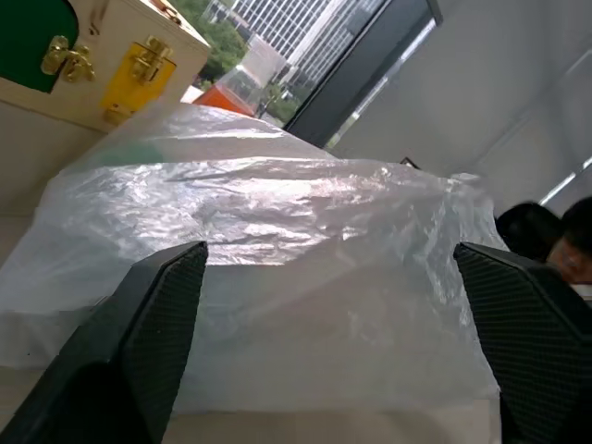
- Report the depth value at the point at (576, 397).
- About 0.060 m.
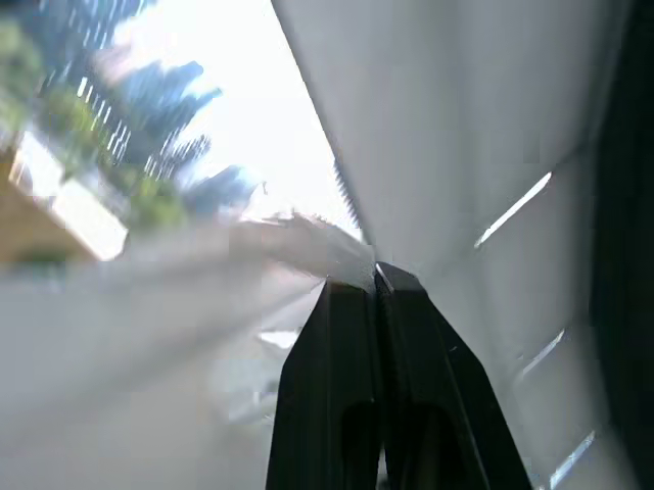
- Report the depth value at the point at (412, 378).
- About 0.064 m.
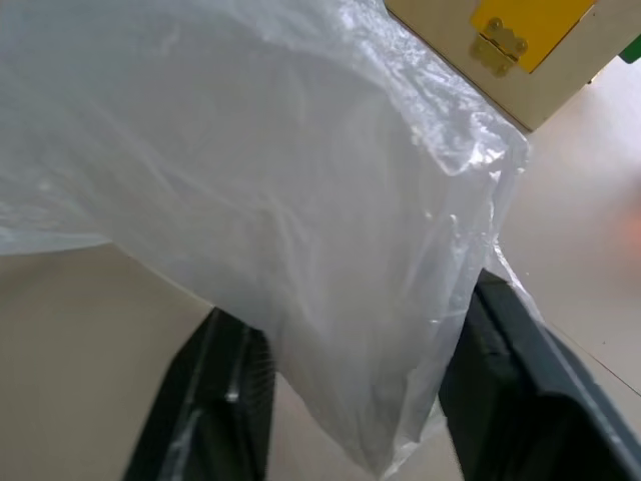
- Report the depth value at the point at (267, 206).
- About 0.072 m.
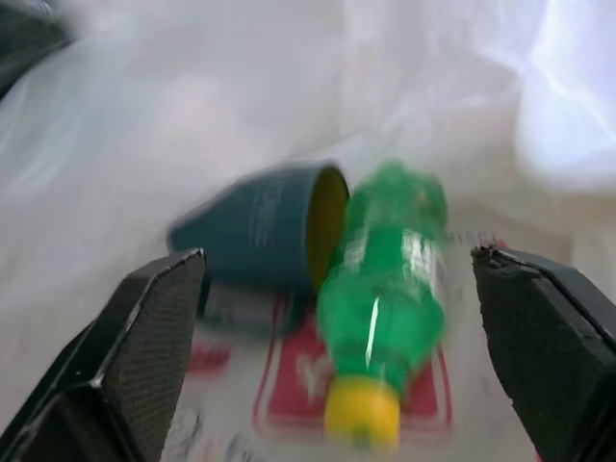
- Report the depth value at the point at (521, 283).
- About 0.077 m.
